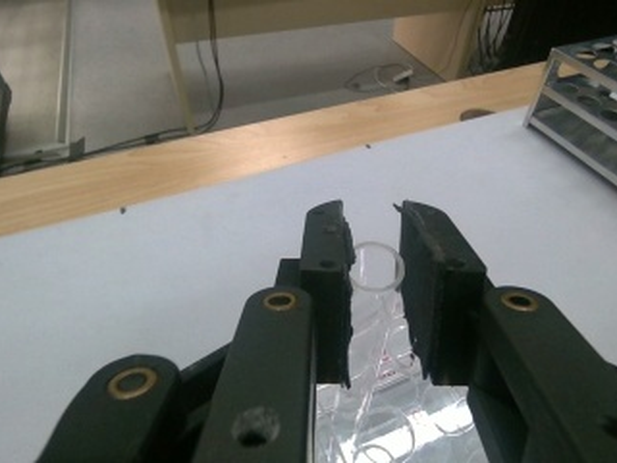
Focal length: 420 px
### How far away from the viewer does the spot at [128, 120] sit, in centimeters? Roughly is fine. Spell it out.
One hundred sixty-five centimetres.

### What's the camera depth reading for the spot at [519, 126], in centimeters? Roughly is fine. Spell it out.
Thirty-eight centimetres.

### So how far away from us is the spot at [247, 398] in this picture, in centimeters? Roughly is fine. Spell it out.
Five centimetres.

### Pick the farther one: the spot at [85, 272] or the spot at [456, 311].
The spot at [85, 272].

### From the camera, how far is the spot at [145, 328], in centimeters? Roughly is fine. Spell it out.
Twenty-three centimetres.

